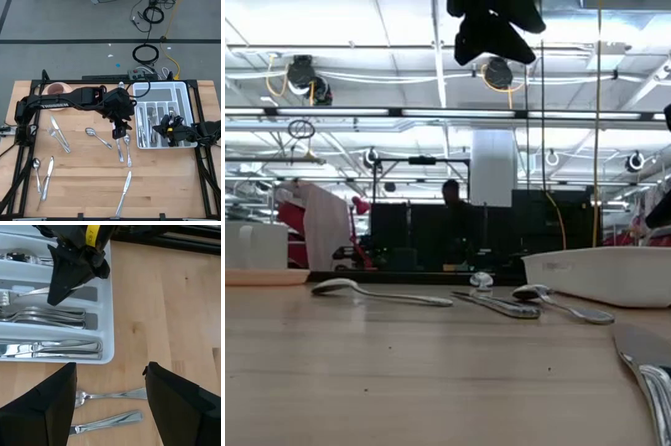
the point at (41, 351) depth from viewpoint ... 331 millimeters.
farther one between the point at (140, 334) and the fork at (23, 294) ... The point at (140, 334).
estimated depth of the point at (172, 289) ... 454 millimeters.
closest between the point at (116, 404) and the point at (160, 279) ... The point at (116, 404).
the point at (111, 259) to the point at (116, 404) straight line ... 306 millimeters.
viewer distance to the point at (19, 383) ... 314 millimeters.
the point at (111, 259) camera depth ... 446 millimeters.
Distance (the point at (140, 334), the fork at (23, 294)) ... 230 millimeters.
